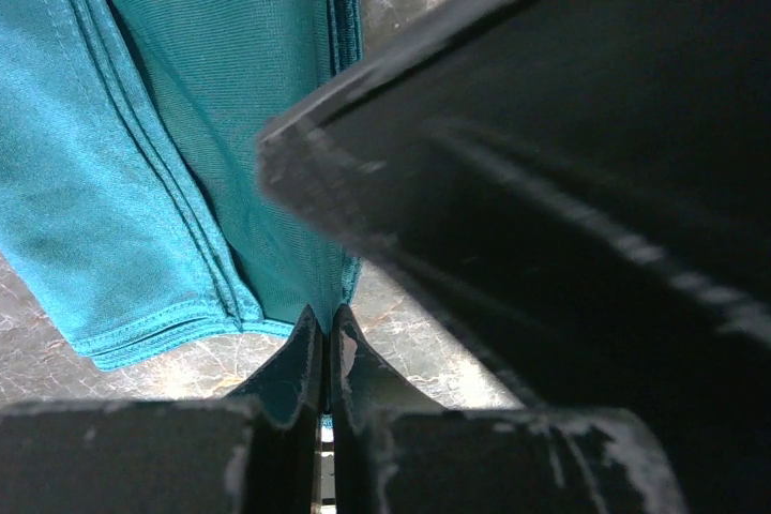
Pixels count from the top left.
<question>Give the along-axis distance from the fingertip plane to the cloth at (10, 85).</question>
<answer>5.2 centimeters</answer>
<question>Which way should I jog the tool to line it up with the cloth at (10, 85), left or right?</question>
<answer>left</answer>
